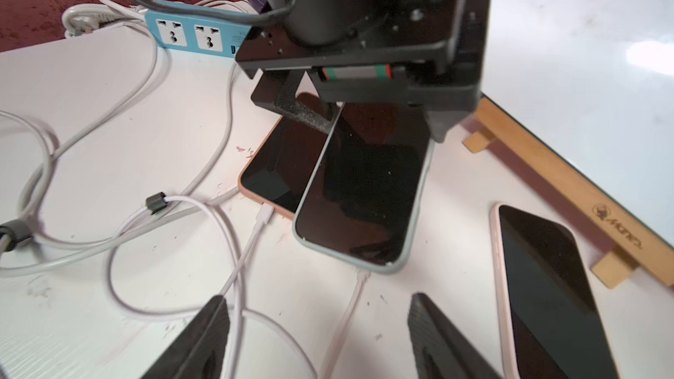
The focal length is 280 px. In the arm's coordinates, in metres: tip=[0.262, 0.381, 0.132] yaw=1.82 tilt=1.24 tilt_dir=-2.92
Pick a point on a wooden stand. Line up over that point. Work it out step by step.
Wooden stand: at (639, 247)
Spot straight below the gripper: (300, 376)
Gap right in the picture ~ 0.249 m
Gap up in the picture ~ 0.073 m
Picture right, in the arm's axes = (cos(yaw), sin(yaw)) = (cos(1.82), sin(1.82)) = (-0.247, 0.969)
Picture up, in the arm's axes = (-sin(yaw), cos(yaw)) = (-0.969, -0.247)
Move = gap right * picture right + gap up * picture up = 0.249 * (-0.247, 0.969) + 0.073 * (-0.969, -0.247) = (-0.132, 0.223) m
Goal = tip + move = (0.262, 0.381) + (-0.132, 0.223) = (0.130, 0.604) m
Length of the move = sqrt((-0.132)**2 + 0.223**2) = 0.259 m
Lined up before moving (within 0.02 m)? 0.259 >= 0.02, so no
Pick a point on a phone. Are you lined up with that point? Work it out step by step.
Phone: at (559, 367)
Spot straight below the gripper: (300, 376)
Gap right in the picture ~ 0.177 m
Gap up in the picture ~ 0.009 m
Picture right, in the arm's axes = (cos(yaw), sin(yaw)) = (cos(1.82), sin(1.82)) = (-0.247, 0.969)
Picture up, in the arm's axes = (-sin(yaw), cos(yaw)) = (-0.969, -0.247)
Move = gap right * picture right + gap up * picture up = 0.177 * (-0.247, 0.969) + 0.009 * (-0.969, -0.247) = (-0.052, 0.169) m
Goal = tip + move = (0.262, 0.381) + (-0.052, 0.169) = (0.210, 0.550) m
Length of the move = sqrt((-0.052)**2 + 0.169**2) = 0.177 m
Lined up (within 0.02 m)? 0.177 >= 0.02, so no
